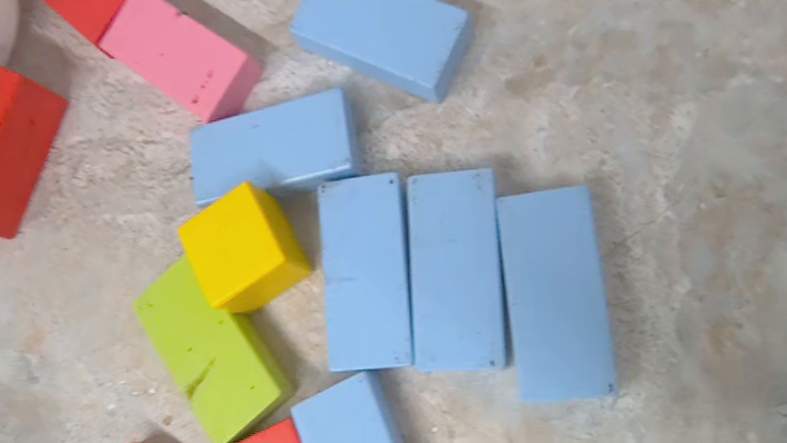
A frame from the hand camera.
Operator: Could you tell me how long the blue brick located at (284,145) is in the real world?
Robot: 2.5 inches
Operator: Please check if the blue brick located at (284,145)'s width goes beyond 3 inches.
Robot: no
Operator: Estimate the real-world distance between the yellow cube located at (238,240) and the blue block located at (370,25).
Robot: 3.4 inches
